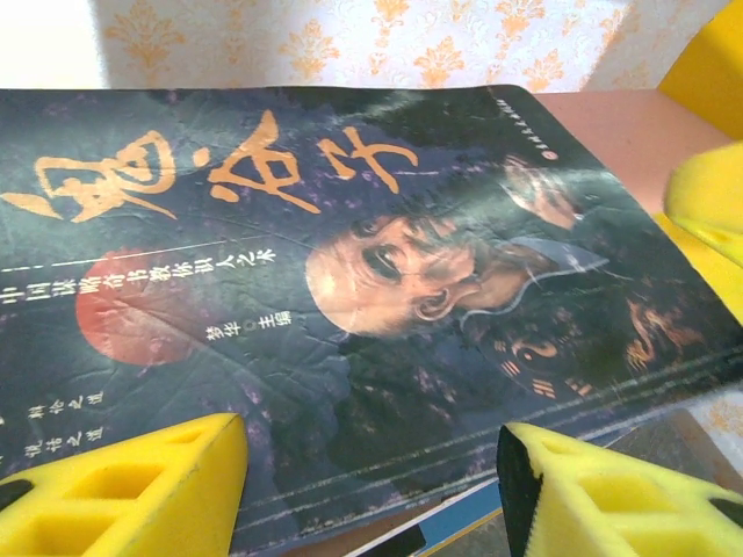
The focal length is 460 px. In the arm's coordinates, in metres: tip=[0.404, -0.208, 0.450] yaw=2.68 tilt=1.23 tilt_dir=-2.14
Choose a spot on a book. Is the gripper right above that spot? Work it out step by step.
Book: pixel (386, 275)
Going straight down, the gripper lands at: (359, 467)
Error right in the image ≈ 0.005 m
Error up in the image ≈ 0.054 m
Image right, in the arm's axes = (cos(yaw), sin(yaw)) = (cos(2.68), sin(2.68)) = (-0.895, 0.445)
Image up, in the arm's axes = (-sin(yaw), cos(yaw)) = (-0.445, -0.895)
Move = error right × image right + error up × image up = 0.005 × (-0.895, 0.445) + 0.054 × (-0.445, -0.895) = (-0.029, -0.046) m
Goal = tip + move = (0.404, -0.208) + (-0.029, -0.046) = (0.375, -0.254) m
Distance to move = √((-0.029)² + (-0.046)²) = 0.054 m
Lined up (within 0.02 m)? 0.054 ≥ 0.02, so no
